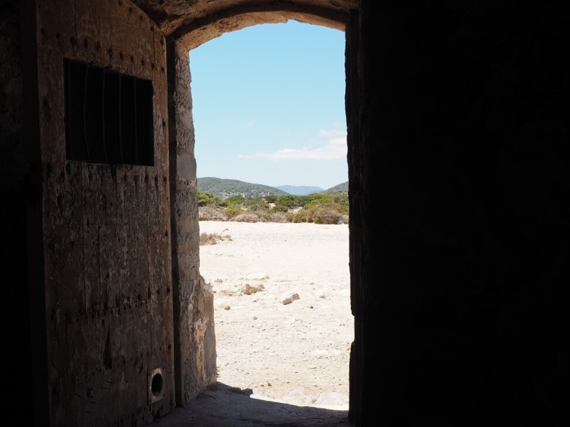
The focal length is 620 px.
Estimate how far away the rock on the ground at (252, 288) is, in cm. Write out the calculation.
Edges: (240, 288), (263, 289)
Real size ≈ 28.2 cm
Size in pixels = √((263 − 240)² + (289 − 288)²) = 23 px
Distance = focal length × real size ÷ size in pixels = 620 × 28.2 ÷ 23 = 760.2 cm
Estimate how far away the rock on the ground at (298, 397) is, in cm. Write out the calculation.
Edges: (285, 395), (315, 400)
Real size ≈ 20.5 cm
Size in pixels = √((315 − 285)² + (400 − 395)²) = 30 px
Distance = focal length × real size ÷ size in pixels = 620 × 20.5 ÷ 30 = 423.7 cm
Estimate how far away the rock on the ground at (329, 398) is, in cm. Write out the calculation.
Edges: (316, 399), (348, 400)
Real size ≈ 20.8 cm
Size in pixels = √((348 − 316)² + (400 − 399)²) = 32 px
Distance = focal length × real size ÷ size in pixels = 620 × 20.8 ÷ 32 = 403.0 cm
